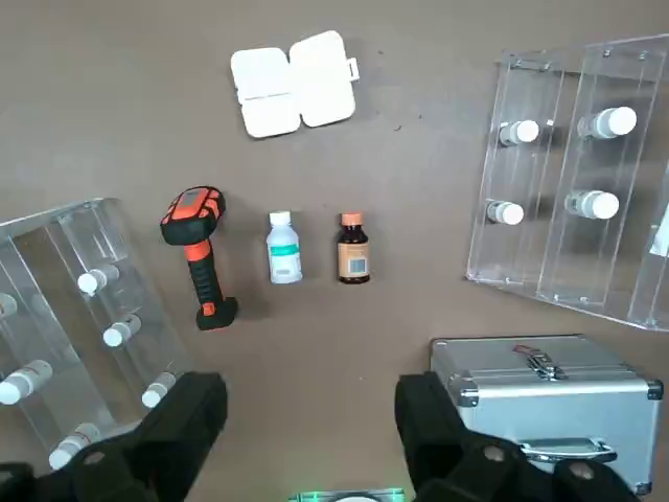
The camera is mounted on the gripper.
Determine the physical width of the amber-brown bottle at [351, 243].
The amber-brown bottle at [351, 243]: about 1.6in.
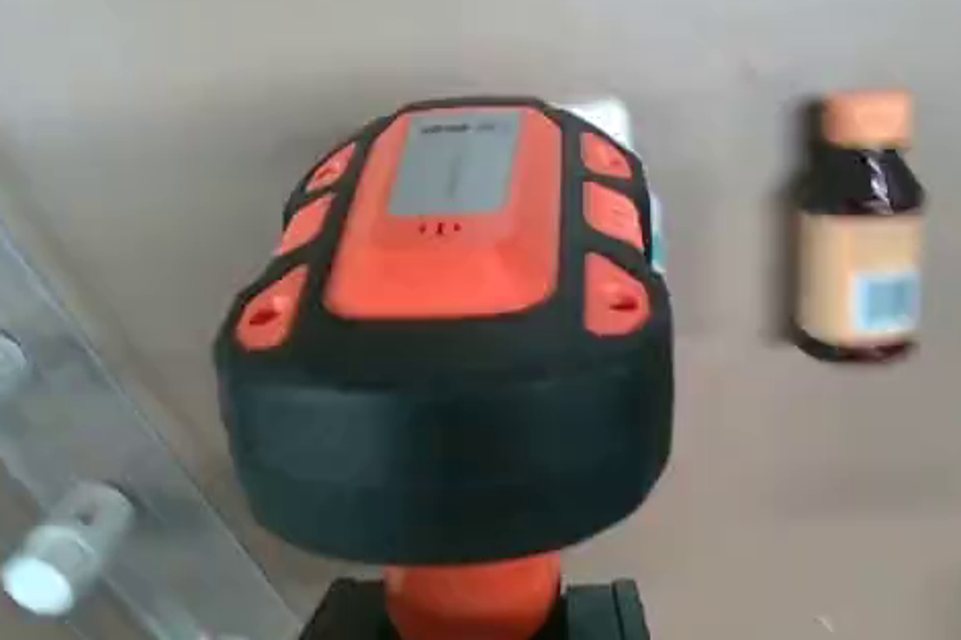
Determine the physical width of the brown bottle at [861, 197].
The brown bottle at [861, 197]: about 1.7in.
